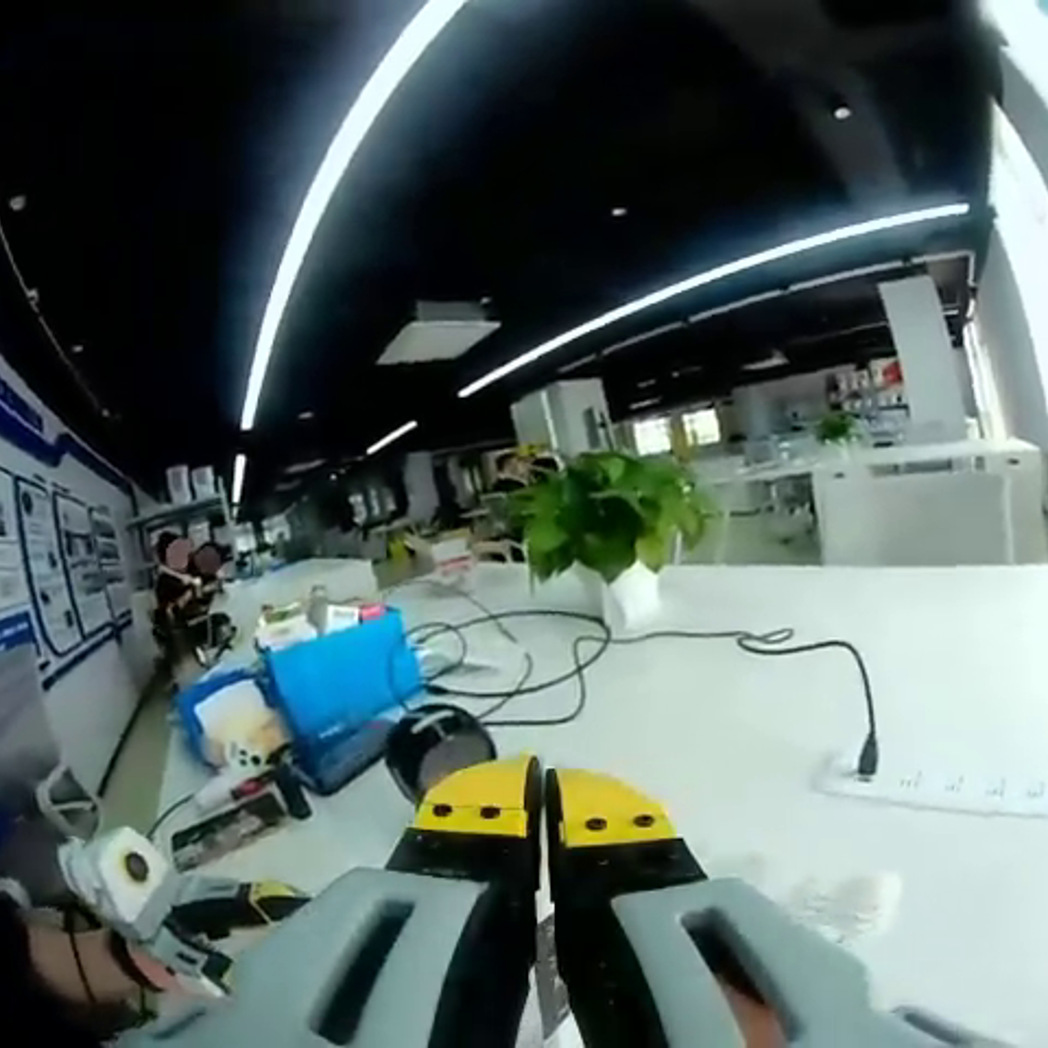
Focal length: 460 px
- If a text caption were centered exactly between the plant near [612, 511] and the white power strip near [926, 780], on which side of the caption would the plant be: right or left?
- Left.
- To nest the plant onto the white power strip, which horizontal direction must the plant move as the camera sees it: left or right?
- Right.
- If the photo is cropped starting at the lower edge, would the plant be removed before the white power strip?
- No.
- If the photo is trimmed a little at a time from the bottom, which of the white power strip or the plant gets cut off first?
- The white power strip.
